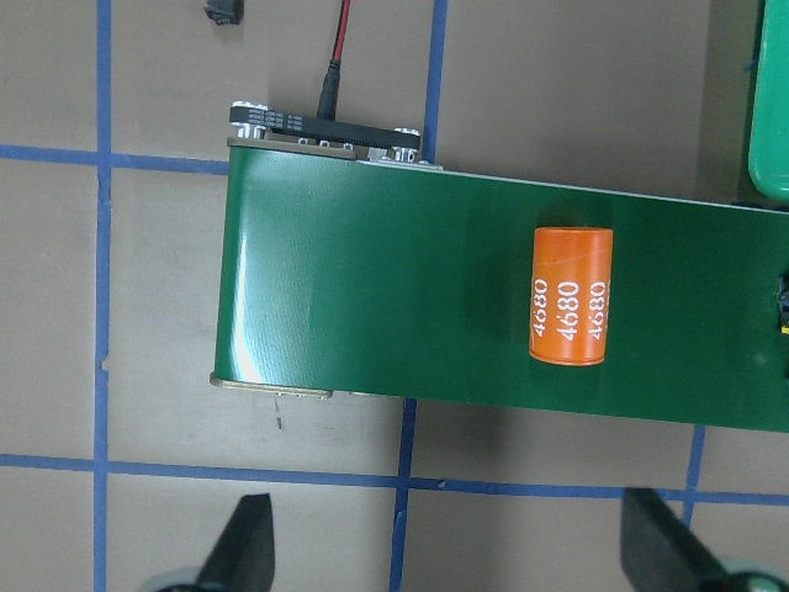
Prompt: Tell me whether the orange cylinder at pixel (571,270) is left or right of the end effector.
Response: right

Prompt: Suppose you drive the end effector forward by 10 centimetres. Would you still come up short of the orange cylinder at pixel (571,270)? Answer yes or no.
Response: yes

